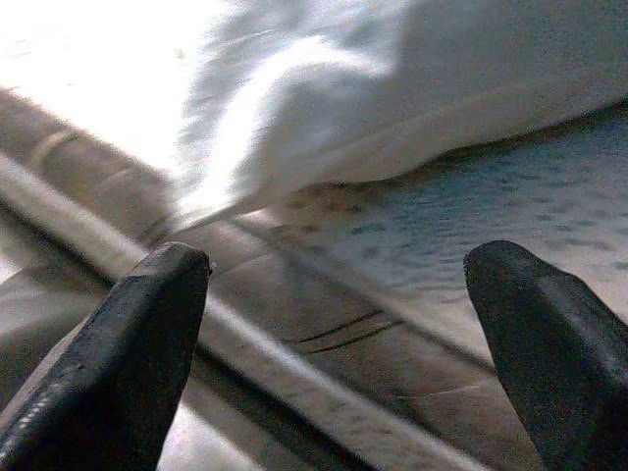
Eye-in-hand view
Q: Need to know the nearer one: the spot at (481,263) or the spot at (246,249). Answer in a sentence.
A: Checking the spot at (481,263) against the spot at (246,249), the one with less depth is the spot at (481,263).
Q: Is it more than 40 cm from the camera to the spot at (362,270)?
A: nope
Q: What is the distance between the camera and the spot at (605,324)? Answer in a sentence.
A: The spot at (605,324) lies at roughly 6.3 cm from the camera.
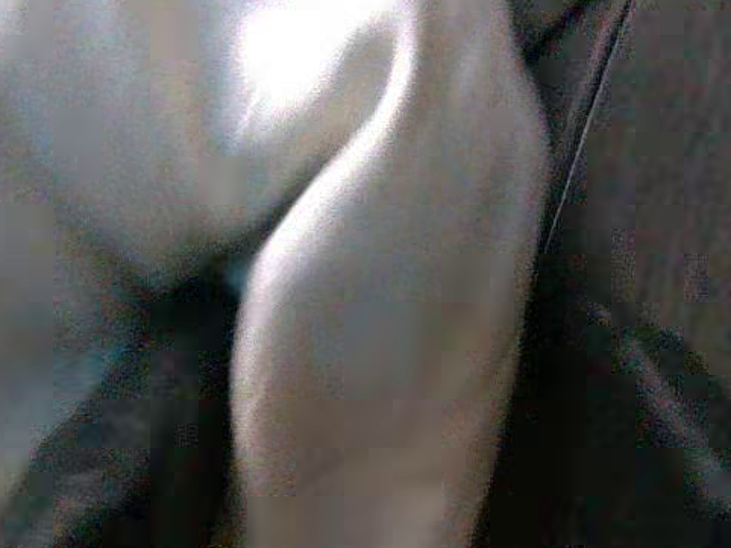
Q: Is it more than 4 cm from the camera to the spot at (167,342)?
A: yep
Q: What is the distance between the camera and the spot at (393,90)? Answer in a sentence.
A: The spot at (393,90) lies at roughly 6.8 cm from the camera.
